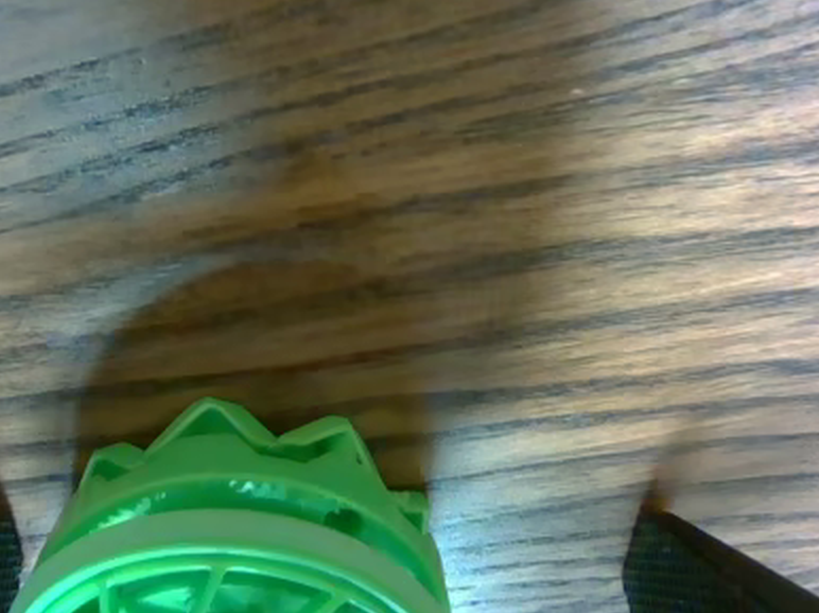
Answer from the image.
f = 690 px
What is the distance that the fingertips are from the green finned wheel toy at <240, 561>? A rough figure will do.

3 cm.

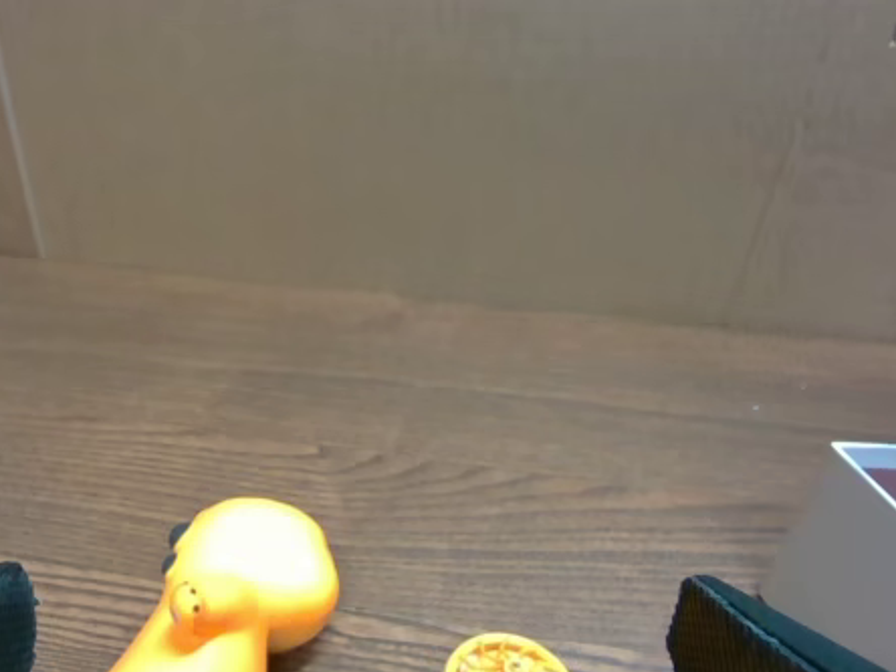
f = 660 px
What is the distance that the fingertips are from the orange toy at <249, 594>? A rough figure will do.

15 cm.

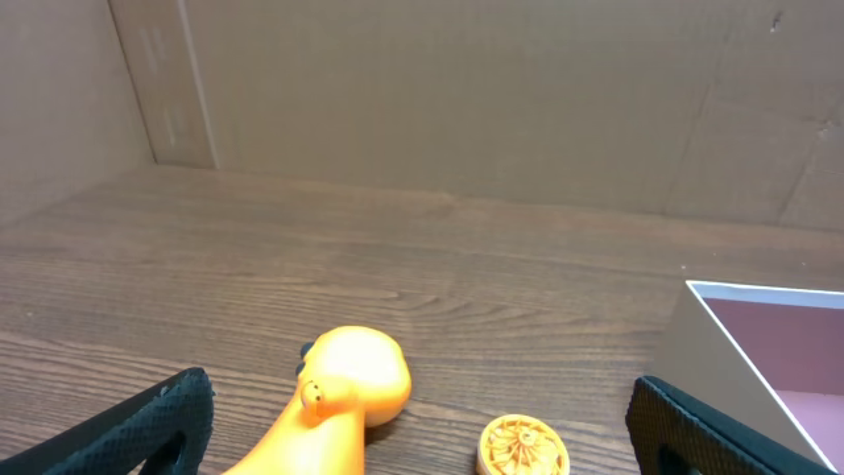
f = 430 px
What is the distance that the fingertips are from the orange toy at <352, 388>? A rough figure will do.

15 cm.

